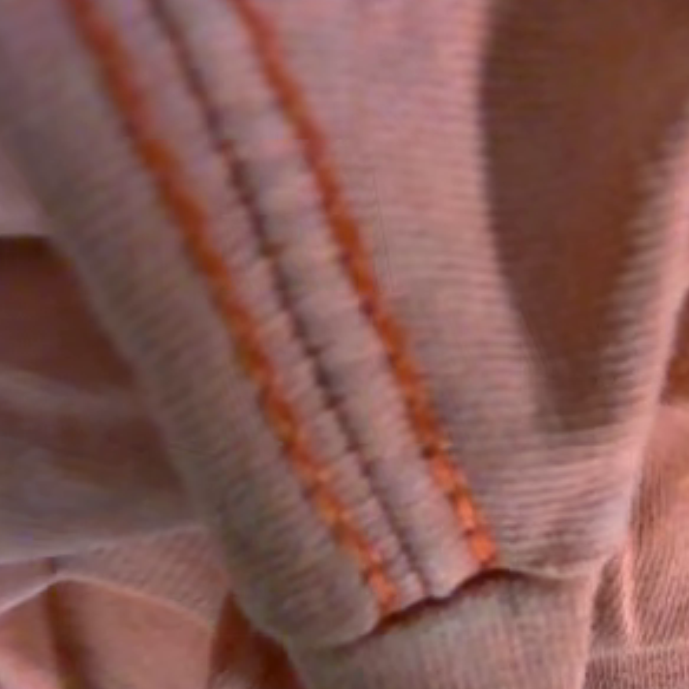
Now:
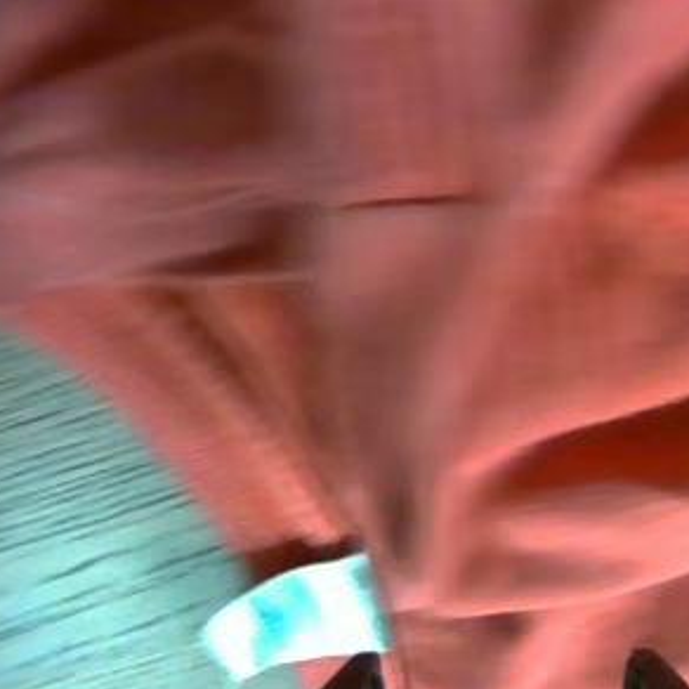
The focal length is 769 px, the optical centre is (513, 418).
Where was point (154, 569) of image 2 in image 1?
out of view
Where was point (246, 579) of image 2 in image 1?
out of view
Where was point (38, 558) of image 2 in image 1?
out of view
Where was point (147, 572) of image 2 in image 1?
out of view
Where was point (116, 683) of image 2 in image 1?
out of view
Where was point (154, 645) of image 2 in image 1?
out of view
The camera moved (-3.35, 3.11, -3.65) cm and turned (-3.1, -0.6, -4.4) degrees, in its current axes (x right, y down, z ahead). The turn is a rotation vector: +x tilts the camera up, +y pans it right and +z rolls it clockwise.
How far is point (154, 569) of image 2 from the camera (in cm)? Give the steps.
Match in image 1: out of view, so can't triangulate
Estimated depth ~ 15.7 cm
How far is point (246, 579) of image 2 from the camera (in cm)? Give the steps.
Match in image 1: out of view, so can't triangulate
Estimated depth ~ 16.2 cm
